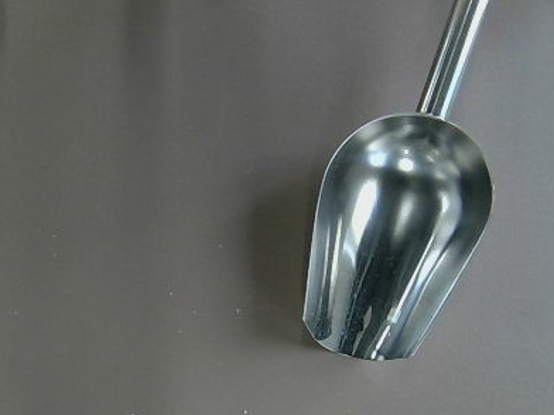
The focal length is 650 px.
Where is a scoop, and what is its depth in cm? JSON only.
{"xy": [396, 230], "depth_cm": 38.9}
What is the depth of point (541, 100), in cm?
41.1
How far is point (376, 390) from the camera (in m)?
0.41
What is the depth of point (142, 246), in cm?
41.3
